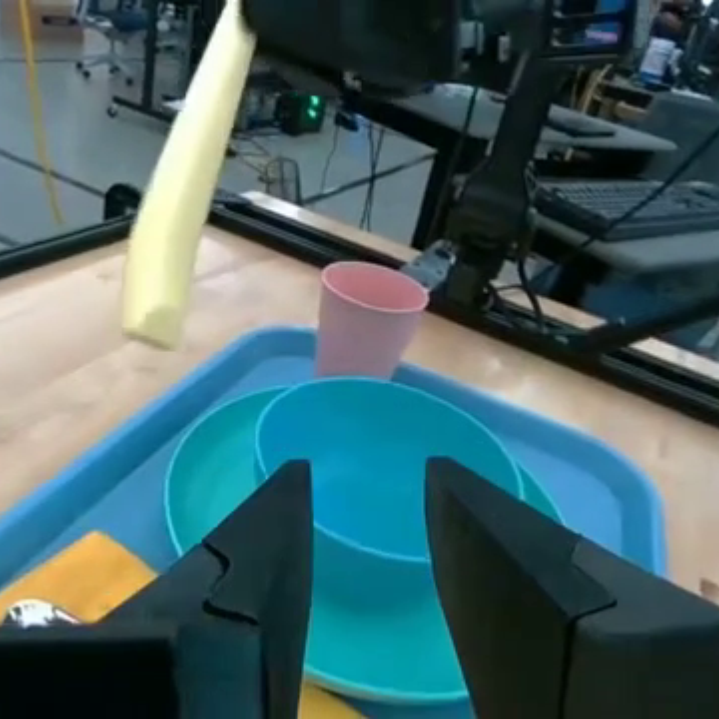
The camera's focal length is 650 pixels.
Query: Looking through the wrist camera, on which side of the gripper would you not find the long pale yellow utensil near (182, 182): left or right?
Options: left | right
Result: right
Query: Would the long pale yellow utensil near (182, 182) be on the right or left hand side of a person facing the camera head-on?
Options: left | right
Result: right
